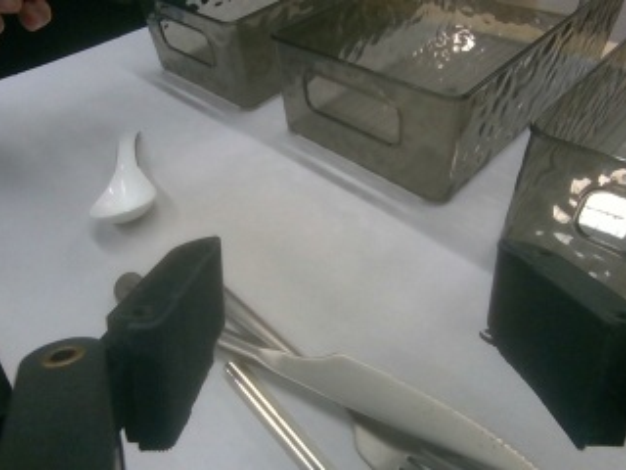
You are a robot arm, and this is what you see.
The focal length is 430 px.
Query: Which is further off, the knife near (374, 392) or the surface at (167, 388)?
A: the surface at (167, 388)
B: the knife near (374, 392)
Result: B
Query: Which is at less depth: the surface at (171, 304) or the round handle near (270, 412)?
A: the surface at (171, 304)
B: the round handle near (270, 412)
Result: A
Query: What is the distance between the camera and the surface at (12, 126)?
A: 39.2 cm
B: 25.4 cm
Result: A
Query: Which of the surface at (362, 247) and the surface at (497, 28) is the camera farther from?
A: the surface at (362, 247)
B: the surface at (497, 28)
Result: B
Query: what is distance between the knife near (374, 392) and the round handle near (270, 412)
A: 8.8 cm
B: 4.8 cm
C: 2.6 cm
Result: B
Query: How much is the distance from the surface at (497, 28) to the surface at (323, 120)?
A: 15.6 cm
B: 25.6 cm
Result: B
